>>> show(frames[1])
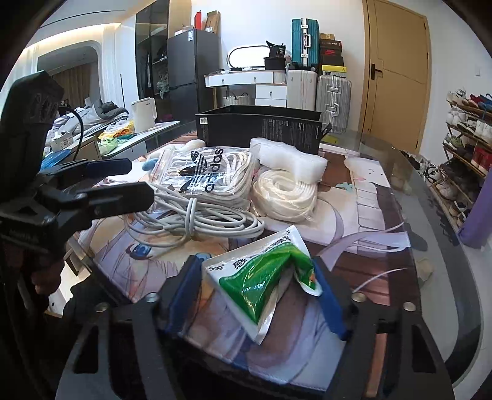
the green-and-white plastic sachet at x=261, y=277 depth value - 11.2 centimetres
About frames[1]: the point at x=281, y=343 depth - 9.8 centimetres
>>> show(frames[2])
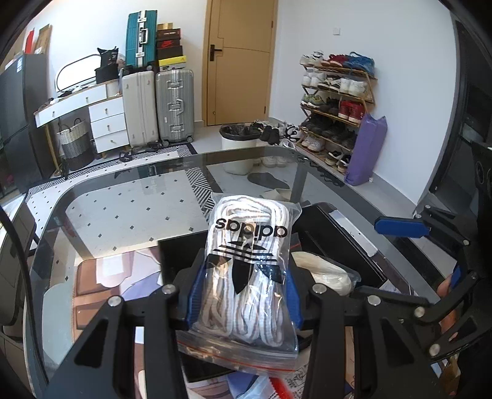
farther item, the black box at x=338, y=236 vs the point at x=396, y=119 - the point at x=396, y=119
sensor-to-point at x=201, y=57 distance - 168.0 centimetres
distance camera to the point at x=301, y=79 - 174.1 centimetres
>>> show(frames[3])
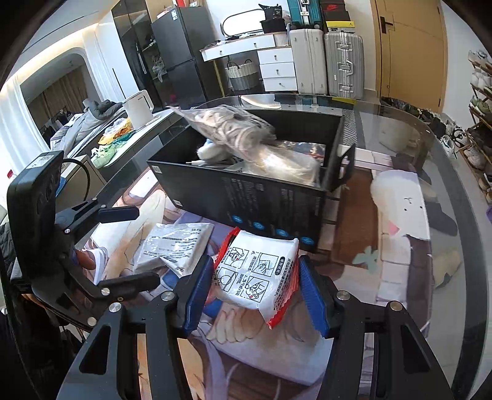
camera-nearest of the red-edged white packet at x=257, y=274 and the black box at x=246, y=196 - the red-edged white packet
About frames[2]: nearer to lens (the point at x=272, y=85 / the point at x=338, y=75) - the point at x=338, y=75
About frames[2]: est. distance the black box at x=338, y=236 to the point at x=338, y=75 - 167.3 centimetres
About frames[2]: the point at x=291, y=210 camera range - 13.1 centimetres
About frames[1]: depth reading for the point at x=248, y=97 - 223.6 centimetres
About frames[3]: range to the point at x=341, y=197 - 21.1 centimetres
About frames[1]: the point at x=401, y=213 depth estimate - 20.3 centimetres
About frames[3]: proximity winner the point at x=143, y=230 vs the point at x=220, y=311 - the point at x=220, y=311
